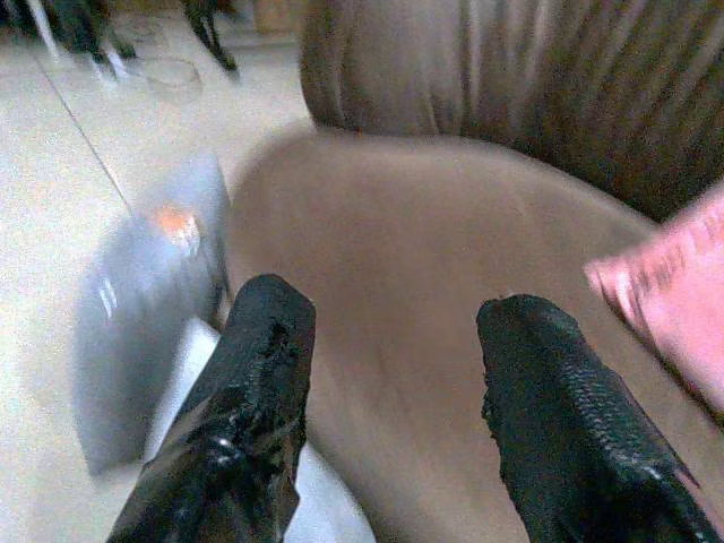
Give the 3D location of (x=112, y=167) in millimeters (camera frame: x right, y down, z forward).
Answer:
(-626, -257, 1150)

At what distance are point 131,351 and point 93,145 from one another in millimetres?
938

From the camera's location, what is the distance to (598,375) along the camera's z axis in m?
0.067

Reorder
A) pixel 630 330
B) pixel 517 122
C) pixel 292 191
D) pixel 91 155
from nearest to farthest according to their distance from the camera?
pixel 630 330 < pixel 292 191 < pixel 517 122 < pixel 91 155

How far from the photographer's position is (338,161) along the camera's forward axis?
22.81 inches

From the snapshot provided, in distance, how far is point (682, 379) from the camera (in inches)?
15.48

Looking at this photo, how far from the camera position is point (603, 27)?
1.943 feet

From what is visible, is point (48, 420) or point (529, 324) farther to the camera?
point (48, 420)

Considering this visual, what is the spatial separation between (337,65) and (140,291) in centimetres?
36.7

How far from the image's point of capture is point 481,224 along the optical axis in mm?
516

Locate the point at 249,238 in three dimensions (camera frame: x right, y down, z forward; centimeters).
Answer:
(-11.9, -3.4, 48.6)

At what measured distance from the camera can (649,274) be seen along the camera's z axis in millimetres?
412

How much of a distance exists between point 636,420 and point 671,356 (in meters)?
0.408

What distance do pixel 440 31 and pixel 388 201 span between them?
0.262 metres

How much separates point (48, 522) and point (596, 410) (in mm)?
779

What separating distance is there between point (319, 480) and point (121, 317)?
0.900 ft

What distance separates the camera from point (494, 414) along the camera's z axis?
8.9 centimetres

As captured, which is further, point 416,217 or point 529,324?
point 416,217

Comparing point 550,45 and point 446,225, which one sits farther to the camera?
point 550,45

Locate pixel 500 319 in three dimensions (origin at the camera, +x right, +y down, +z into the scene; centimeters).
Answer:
(2.7, 1.0, 9.2)

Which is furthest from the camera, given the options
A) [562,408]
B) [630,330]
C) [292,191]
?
[292,191]

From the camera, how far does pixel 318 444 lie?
1.195ft

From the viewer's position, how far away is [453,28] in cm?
60.3
